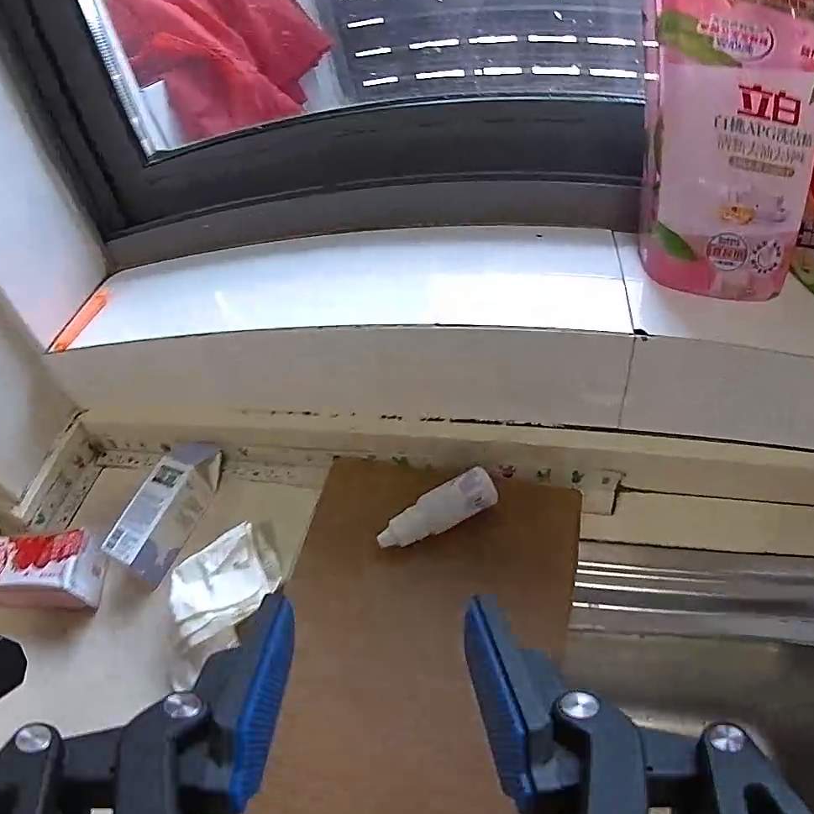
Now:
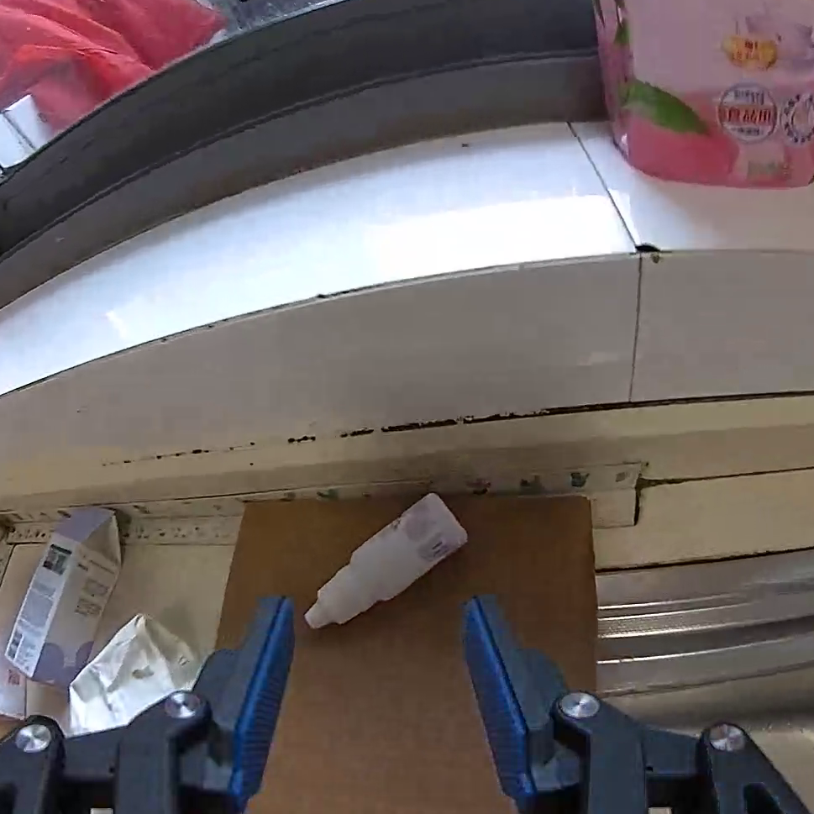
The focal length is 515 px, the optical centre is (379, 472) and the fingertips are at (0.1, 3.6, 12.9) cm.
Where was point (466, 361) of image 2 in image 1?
[515, 383]
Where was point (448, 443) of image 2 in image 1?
[493, 437]
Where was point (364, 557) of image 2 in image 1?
[427, 500]
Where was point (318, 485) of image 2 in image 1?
[394, 452]
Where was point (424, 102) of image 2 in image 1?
[510, 197]
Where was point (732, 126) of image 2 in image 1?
[714, 259]
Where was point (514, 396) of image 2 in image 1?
[541, 413]
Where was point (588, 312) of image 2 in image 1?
[595, 367]
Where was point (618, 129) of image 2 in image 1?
[643, 244]
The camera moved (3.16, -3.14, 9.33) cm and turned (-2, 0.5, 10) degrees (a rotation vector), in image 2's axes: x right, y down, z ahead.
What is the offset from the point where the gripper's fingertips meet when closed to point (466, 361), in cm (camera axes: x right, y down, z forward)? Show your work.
Match in image 1: (515, 383)
Lens distortion: too large to triangulate
Estimated depth ~ 17.9 cm
Right of the camera ~ 3.1 cm
Down from the camera ~ -4.0 cm
From the fingertips = (right, down, depth) - fingertips = (3.1, -4.0, 17.9) - (0.1, 3.6, 12.9) = (3.0, -7.6, 5.0) cm
Would closing now pinch that exact spot? no
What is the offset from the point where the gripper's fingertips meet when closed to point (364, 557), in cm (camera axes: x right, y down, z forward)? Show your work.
Match in image 1: (427, 500)
Lens distortion: small
Corrected for the turn = (427, 500) rotated by (2, -0.5, -10) degrees = (425, 474)
Shift in y = 474 - 557 = -83 px
Pixels from centre = 474 - 472 = 2 px
Depth = (focal length * move down - pixels from centre * move ahead) / shift = (515 * (-3.14) - 2 * 9.33) / (-83) = (-1617.1 - 18.66) / (-83) = -1635.76 / (-83) = 19.7 cm
Right of the camera = (x - centre x) * depth / focal length = (364 - 379) * 19.7 / 515 = -0.6 cm
Down from the camera = (y - centre y) * depth / focal length = (557 - 472) * 19.7 / 515 = 3.3 cm
From the fingertips = (right, down, depth) - fingertips = (-0.6, 3.3, 19.7) - (0.1, 3.6, 12.9) = (-0.7, -0.3, 6.8) cm
Would closing now pinch that exact spot? no
